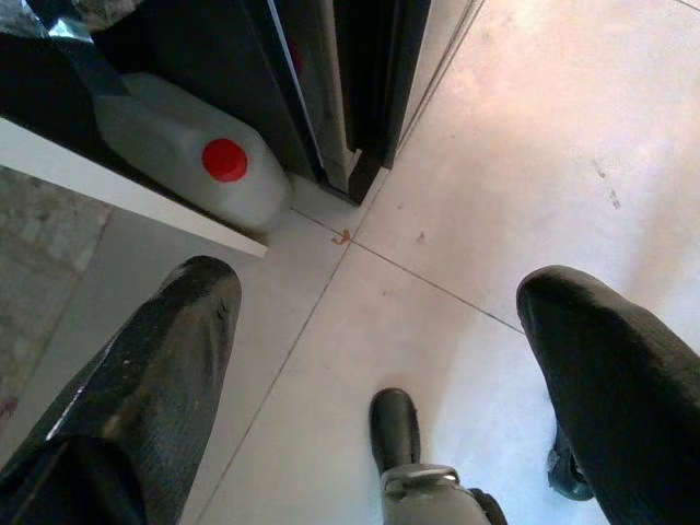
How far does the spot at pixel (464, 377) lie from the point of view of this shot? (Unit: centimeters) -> 65.7
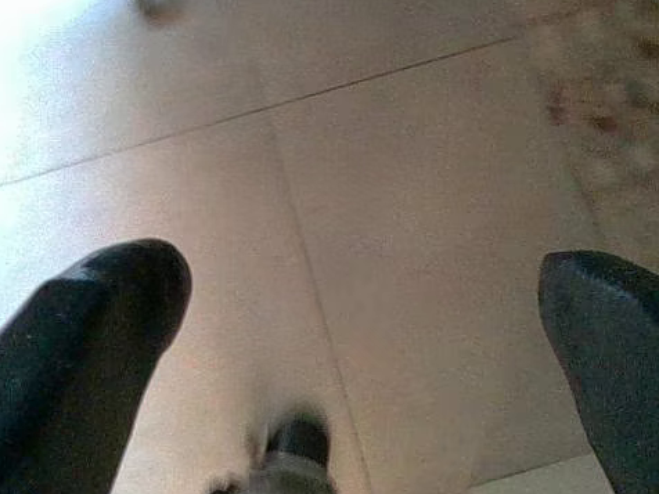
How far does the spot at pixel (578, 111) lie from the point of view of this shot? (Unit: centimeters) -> 69.0
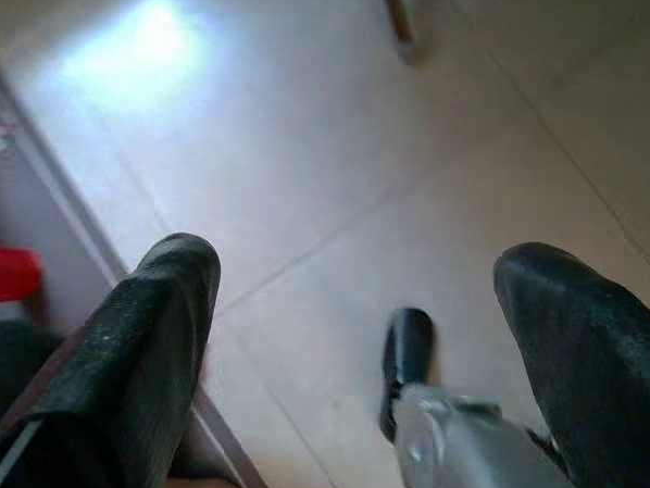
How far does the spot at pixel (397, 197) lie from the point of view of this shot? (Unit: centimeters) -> 67.4
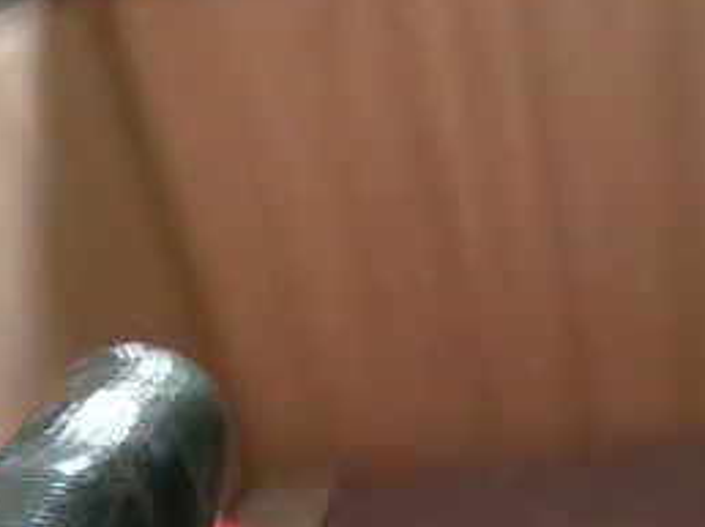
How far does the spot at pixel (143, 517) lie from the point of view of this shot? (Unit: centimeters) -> 8.0
